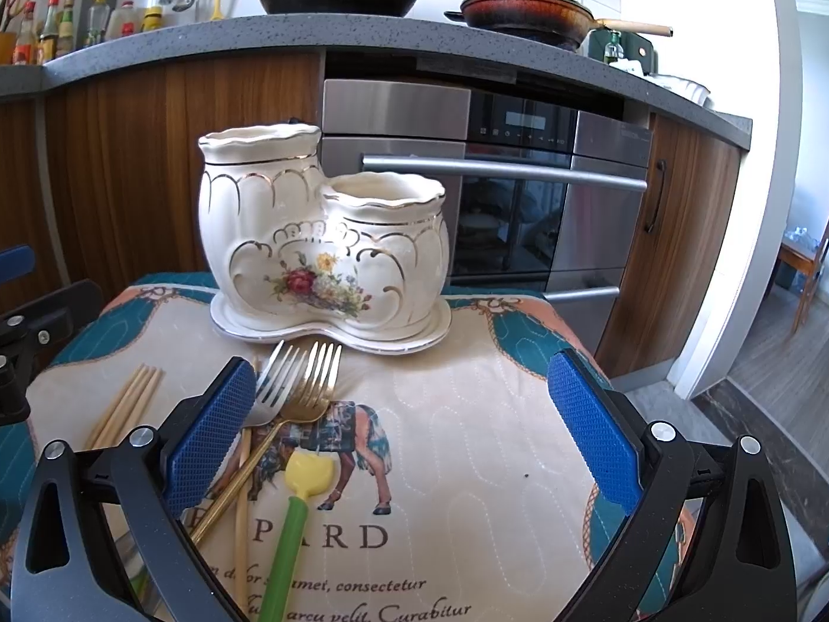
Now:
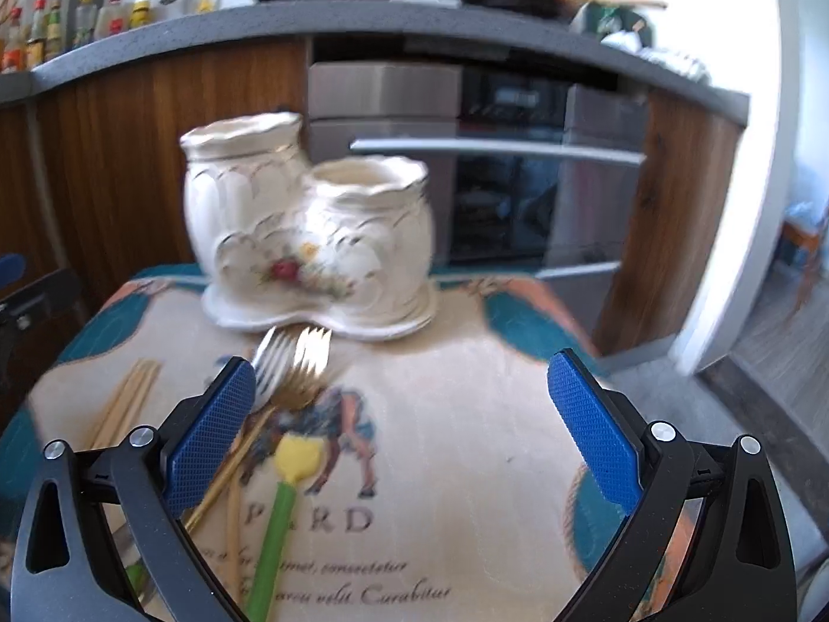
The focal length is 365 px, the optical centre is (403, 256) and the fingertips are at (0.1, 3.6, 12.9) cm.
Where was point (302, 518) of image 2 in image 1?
[315, 534]
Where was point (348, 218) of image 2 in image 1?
[369, 229]
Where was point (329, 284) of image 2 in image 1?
[345, 296]
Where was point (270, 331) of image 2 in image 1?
[279, 343]
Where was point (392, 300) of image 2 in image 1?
[407, 316]
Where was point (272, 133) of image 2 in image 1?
[293, 140]
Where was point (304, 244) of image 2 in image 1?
[322, 255]
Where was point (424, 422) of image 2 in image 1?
[438, 438]
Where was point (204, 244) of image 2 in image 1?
[217, 251]
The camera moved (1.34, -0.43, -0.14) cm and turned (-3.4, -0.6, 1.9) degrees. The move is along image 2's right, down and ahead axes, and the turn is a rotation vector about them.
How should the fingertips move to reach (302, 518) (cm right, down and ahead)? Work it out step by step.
In image 1: (315, 534)
Lens distortion: too large to triangulate
Depth by eye ~ 13.7 cm
Right of the camera ~ -4.9 cm
Down from the camera ~ 12.6 cm
From the fingertips = (right, down, depth) - fingertips = (-4.9, 12.6, 13.7) - (0.1, 3.6, 12.9) = (-5.0, 9.0, 0.8) cm
If I closed now, would that point be between the fingertips? no
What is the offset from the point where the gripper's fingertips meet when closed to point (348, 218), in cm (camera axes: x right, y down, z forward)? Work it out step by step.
In image 1: (369, 229)
Lens distortion: small
With the camera's turn undone = (369, 229) rotated by (3.4, 0.6, -1.9) degrees = (371, 208)
Disparity in x = 371 - 348 = 23 px
Pixels from centre = 371 - 403 = -32 px
Depth = (focal length * move right - pixels from centre * move ahead) / disparity = (365 * 1.34 - (-32) * (-0.14)) / 23 = (489.1 - 4.48) / 23 = 484.62 / 23 = 21.1 cm
Right of the camera = (x - centre x) * depth / focal length = (348 - 403) * 21.1 / 365 = -3.2 cm
Down from the camera = (y - centre y) * depth / focal length = (218 - 256) * 21.1 / 365 = -2.2 cm
From the fingertips = (right, down, depth) - fingertips = (-3.2, -2.2, 21.1) - (0.1, 3.6, 12.9) = (-3.3, -5.8, 8.2) cm
If I closed now, would that point be between the fingertips? no
